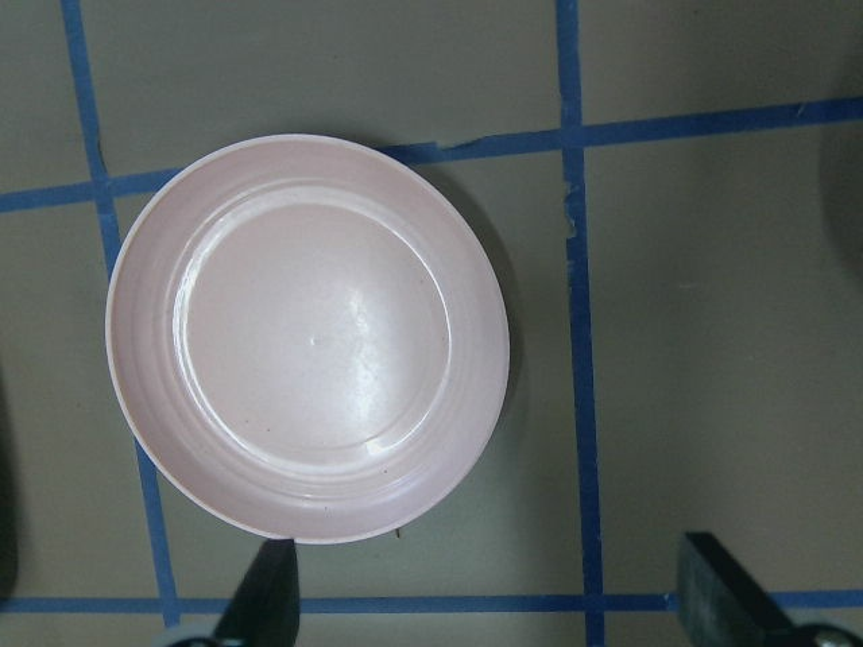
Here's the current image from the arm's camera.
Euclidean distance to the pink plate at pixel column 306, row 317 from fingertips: 0.19 m
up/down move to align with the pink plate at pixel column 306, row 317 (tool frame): 0.04 m up
